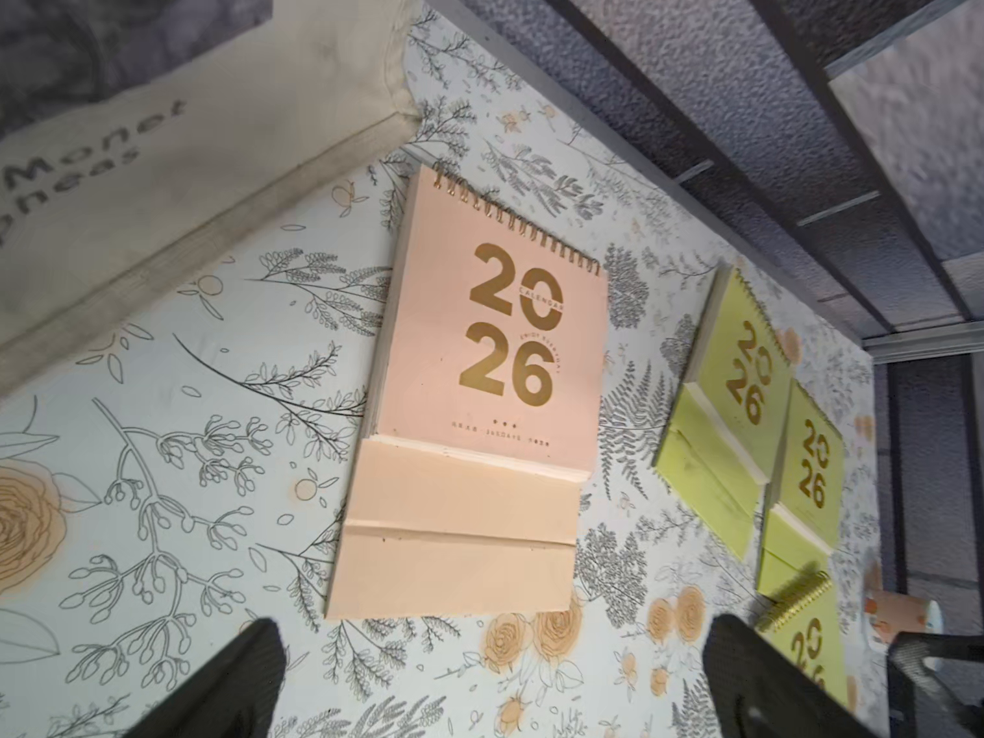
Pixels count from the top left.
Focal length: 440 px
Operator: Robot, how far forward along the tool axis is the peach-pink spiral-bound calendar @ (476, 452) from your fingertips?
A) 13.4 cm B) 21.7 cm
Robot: A) 13.4 cm
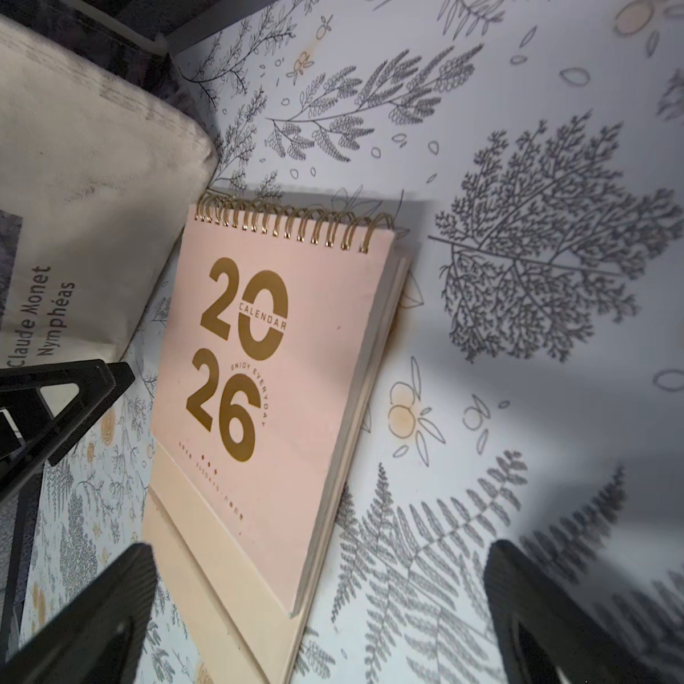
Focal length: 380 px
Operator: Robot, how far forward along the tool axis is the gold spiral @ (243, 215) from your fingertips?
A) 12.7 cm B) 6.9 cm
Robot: A) 12.7 cm
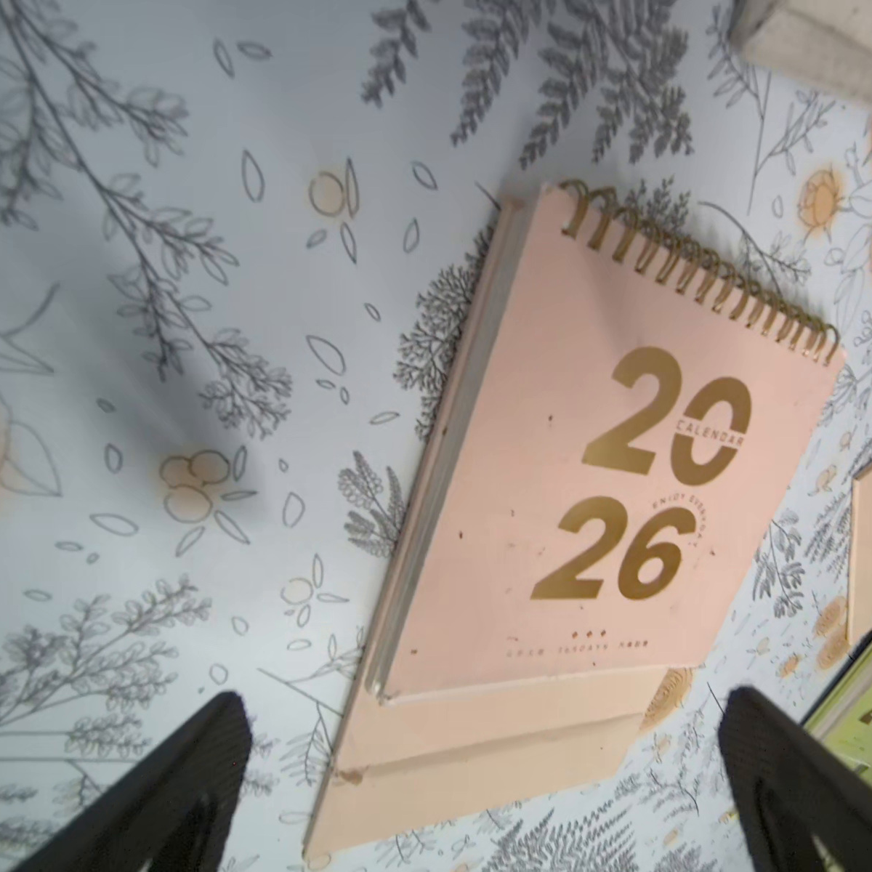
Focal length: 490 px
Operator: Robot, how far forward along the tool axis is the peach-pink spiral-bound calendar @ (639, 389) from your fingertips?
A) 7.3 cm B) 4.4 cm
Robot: A) 7.3 cm
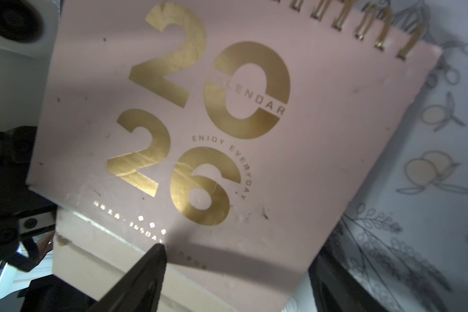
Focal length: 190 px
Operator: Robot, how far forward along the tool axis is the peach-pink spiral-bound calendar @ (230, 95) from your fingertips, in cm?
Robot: 1.1 cm
